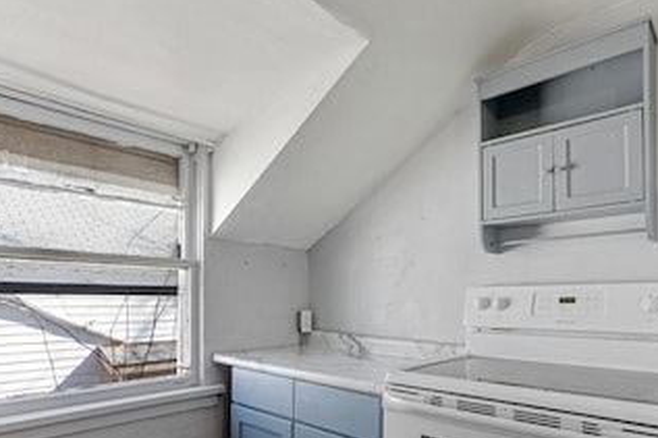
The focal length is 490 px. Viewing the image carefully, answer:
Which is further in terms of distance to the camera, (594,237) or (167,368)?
(167,368)

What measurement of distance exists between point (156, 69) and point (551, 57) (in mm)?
1391

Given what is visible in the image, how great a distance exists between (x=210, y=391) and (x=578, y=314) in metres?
1.60

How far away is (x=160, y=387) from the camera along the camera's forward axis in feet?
7.02

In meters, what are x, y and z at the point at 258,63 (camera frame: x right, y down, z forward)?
(-0.26, -0.55, 1.92)

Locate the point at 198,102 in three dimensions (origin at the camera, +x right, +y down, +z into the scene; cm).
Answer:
(-54, -45, 211)

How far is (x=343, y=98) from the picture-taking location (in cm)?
193

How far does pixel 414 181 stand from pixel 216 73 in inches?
38.6

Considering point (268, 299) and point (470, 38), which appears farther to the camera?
point (268, 299)

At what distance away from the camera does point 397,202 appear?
7.88 ft

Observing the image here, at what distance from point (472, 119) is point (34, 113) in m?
1.74

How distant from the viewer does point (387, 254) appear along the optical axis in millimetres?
2395

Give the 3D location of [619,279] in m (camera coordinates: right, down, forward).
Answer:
(1.00, 0.22, 1.69)

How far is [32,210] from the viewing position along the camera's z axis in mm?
1889

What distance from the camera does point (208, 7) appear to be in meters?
1.63

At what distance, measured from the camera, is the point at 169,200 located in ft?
7.65

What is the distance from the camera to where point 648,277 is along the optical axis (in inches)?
64.4

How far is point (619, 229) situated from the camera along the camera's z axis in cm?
173

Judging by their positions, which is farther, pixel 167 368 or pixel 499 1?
pixel 167 368

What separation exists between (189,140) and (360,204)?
87 centimetres

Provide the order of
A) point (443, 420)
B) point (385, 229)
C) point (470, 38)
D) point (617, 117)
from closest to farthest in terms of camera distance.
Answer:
point (443, 420) < point (617, 117) < point (470, 38) < point (385, 229)

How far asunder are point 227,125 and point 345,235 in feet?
2.62

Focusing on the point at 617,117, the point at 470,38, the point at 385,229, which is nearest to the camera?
the point at 617,117
